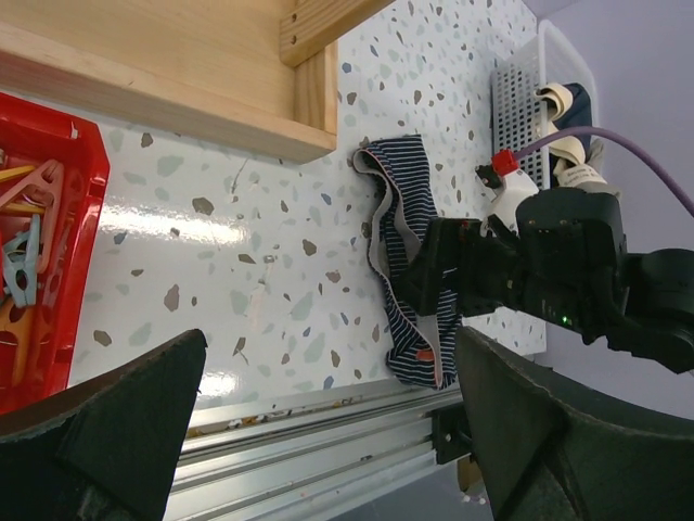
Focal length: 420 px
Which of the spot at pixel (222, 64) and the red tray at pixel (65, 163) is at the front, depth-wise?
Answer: The red tray at pixel (65, 163), by the look of it.
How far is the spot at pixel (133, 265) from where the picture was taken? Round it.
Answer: The camera is 31cm from the spot at pixel (133, 265).
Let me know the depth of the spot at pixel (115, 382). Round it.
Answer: The spot at pixel (115, 382) sits about 9cm away.
